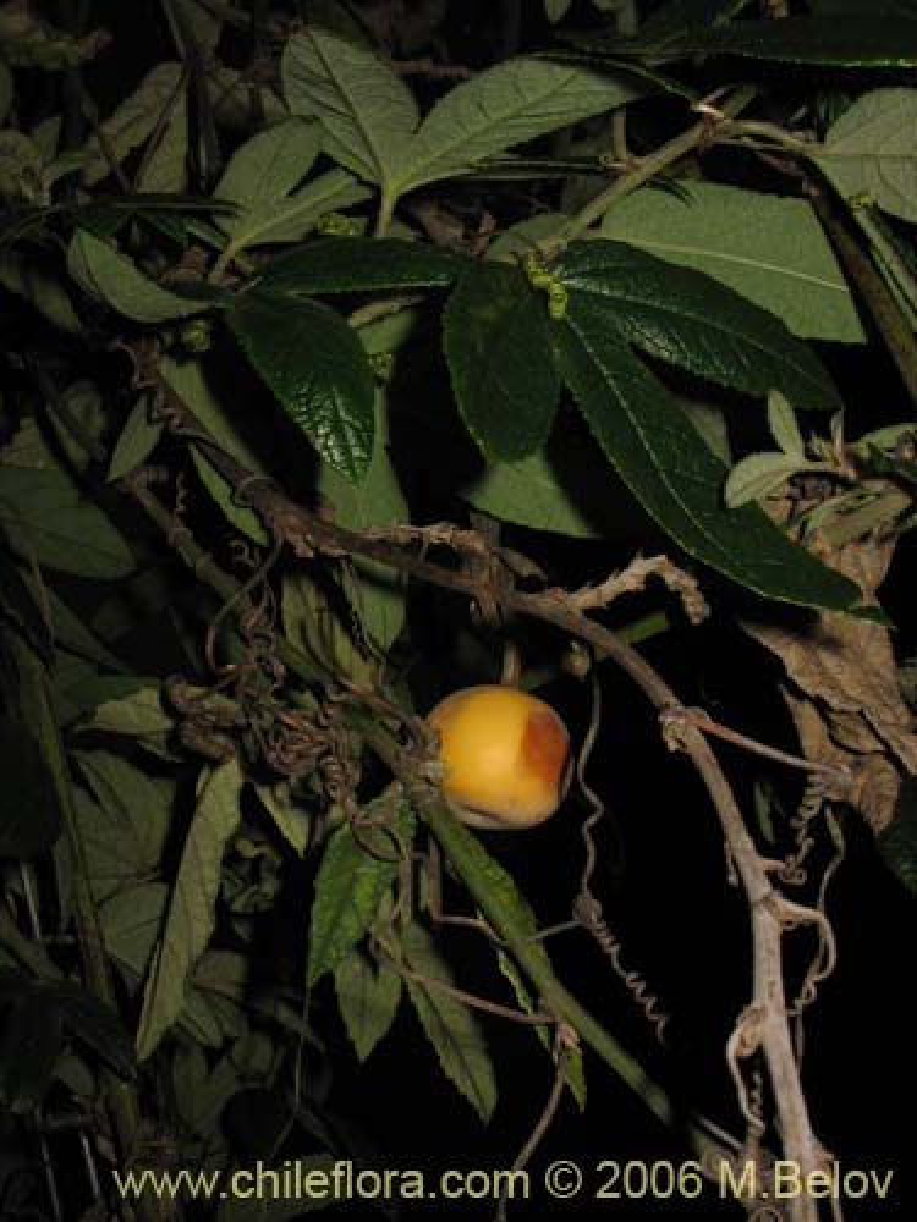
What distance separates the hairy stem @ (x=644, y=172) from the camera? (Unit: centimetres) 69.2 cm
Which one is closer to the lens, pixel (x=739, y=358) or pixel (x=404, y=343), in this image? pixel (x=739, y=358)
Who's farther from the camera here, the round yellow fruit @ (x=502, y=756) or the green leaf @ (x=681, y=468)? the round yellow fruit
For this image, determine the depth of pixel (x=891, y=145). (Unit: centimetres) 66.8 cm
Give me the range from the camera to pixel (x=590, y=494). (Unit: centimetres) 75.8 cm
